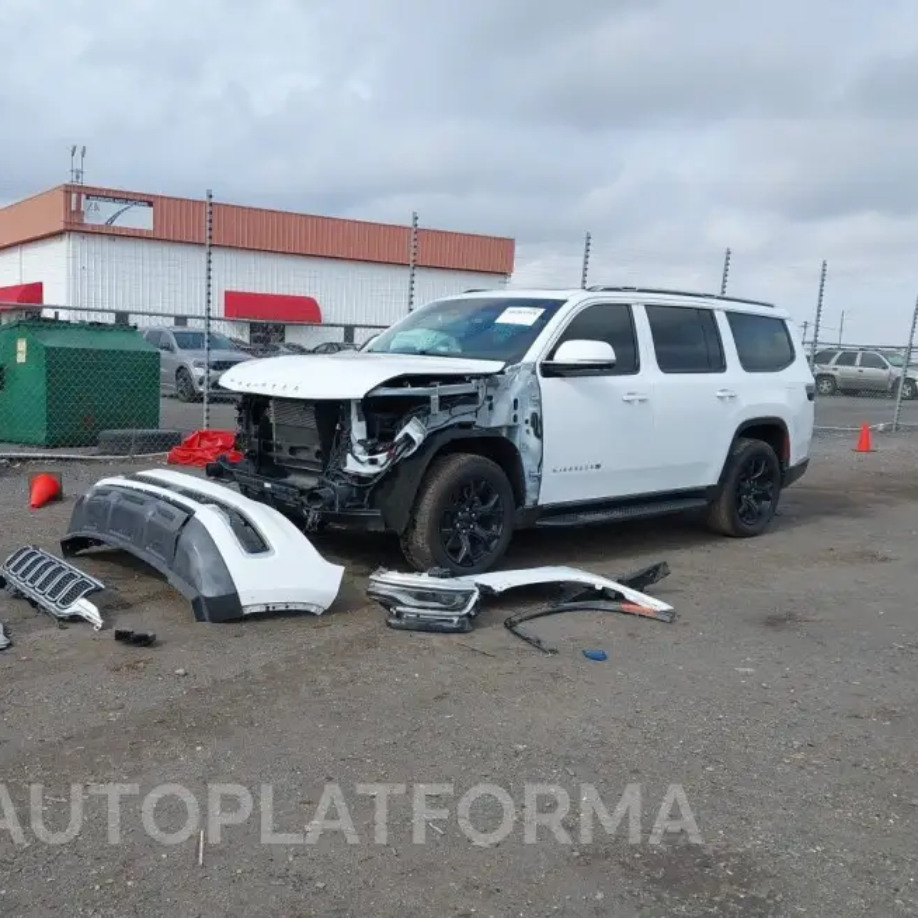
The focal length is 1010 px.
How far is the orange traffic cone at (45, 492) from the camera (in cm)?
844.5
